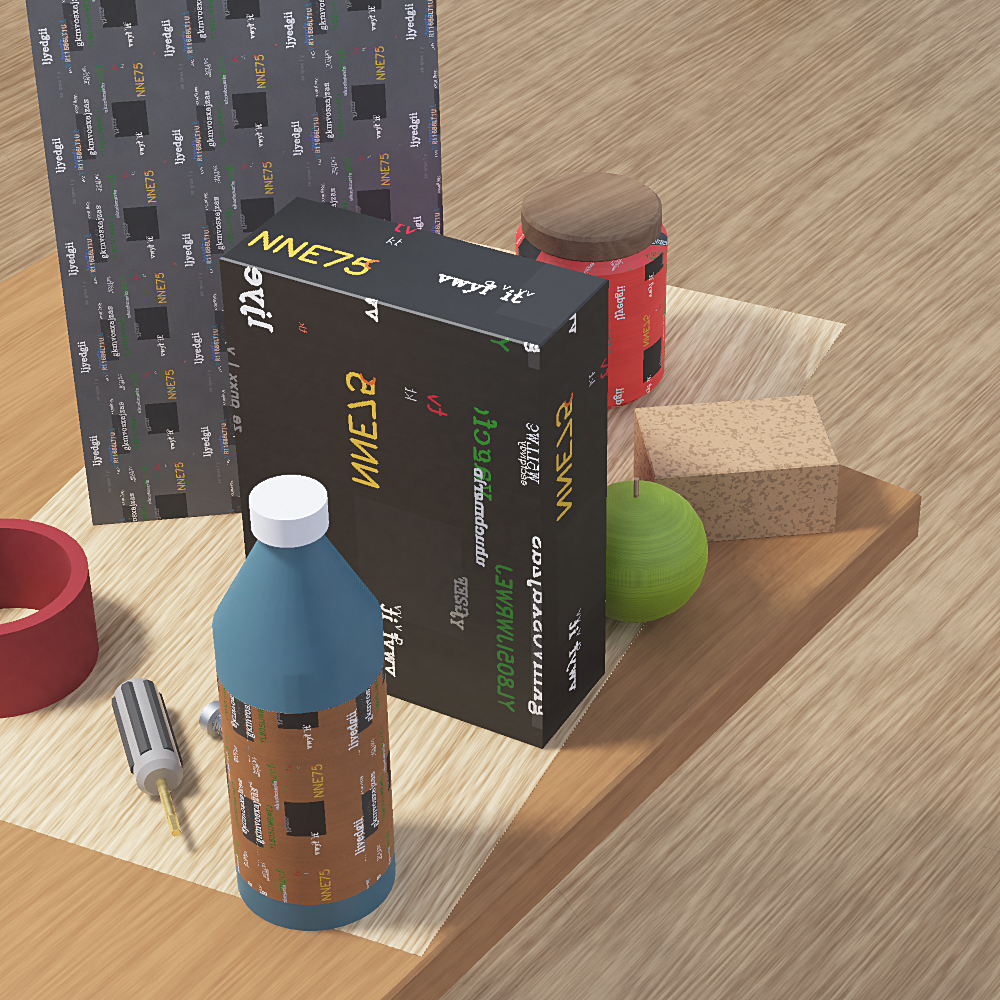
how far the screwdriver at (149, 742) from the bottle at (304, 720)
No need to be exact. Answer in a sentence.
Between the screwdriver at (149, 742) and the bottle at (304, 720), the distance is 16 cm.

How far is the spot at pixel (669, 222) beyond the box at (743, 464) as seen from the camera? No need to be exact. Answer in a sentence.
Along the viewing axis, the spot at pixel (669, 222) lies beyond the box at (743, 464) by 168 cm.

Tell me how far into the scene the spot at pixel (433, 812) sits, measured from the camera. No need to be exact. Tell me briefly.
The spot at pixel (433, 812) sits 117 cm from the camera.

